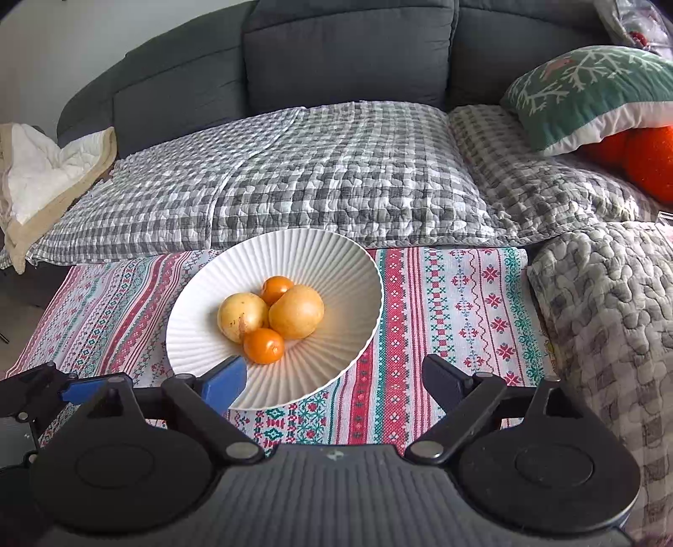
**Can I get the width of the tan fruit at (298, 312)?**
about 4.8cm

